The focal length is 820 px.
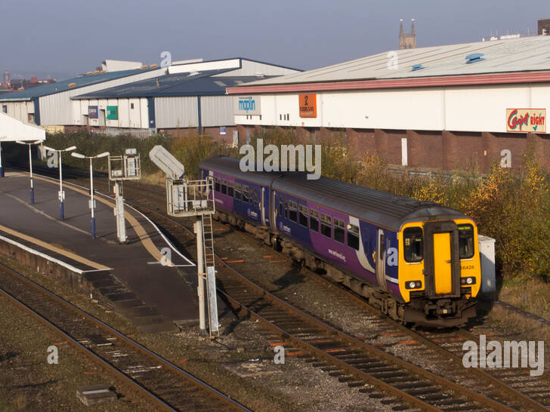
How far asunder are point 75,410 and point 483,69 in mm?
35963

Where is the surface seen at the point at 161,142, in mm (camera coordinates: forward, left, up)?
(55716, 7728, 4292)

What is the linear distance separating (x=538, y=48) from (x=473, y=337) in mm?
35624

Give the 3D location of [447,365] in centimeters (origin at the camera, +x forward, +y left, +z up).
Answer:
(1660, -349, -323)

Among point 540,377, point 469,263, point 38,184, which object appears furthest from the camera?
point 38,184

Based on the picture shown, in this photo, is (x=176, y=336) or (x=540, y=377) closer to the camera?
(x=540, y=377)

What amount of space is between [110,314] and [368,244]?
683 centimetres

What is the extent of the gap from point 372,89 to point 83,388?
135 feet

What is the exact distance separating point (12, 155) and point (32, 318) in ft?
165

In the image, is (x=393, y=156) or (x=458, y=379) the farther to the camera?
(x=393, y=156)

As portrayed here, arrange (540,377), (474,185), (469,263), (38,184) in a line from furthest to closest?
1. (38,184)
2. (474,185)
3. (469,263)
4. (540,377)

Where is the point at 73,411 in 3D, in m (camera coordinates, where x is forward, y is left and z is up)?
(14.16, 3.46, -3.54)

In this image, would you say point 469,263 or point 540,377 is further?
point 469,263

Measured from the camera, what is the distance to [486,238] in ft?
71.8

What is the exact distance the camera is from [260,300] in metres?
22.1

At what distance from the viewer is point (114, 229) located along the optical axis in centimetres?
3118

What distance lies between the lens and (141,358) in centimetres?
1714

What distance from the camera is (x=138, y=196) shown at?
143 ft

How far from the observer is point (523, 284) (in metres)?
22.6

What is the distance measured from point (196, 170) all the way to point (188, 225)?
41.2 feet

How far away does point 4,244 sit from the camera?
28.8 metres

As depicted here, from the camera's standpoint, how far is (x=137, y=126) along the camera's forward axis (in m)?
74.4

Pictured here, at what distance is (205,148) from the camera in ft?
163
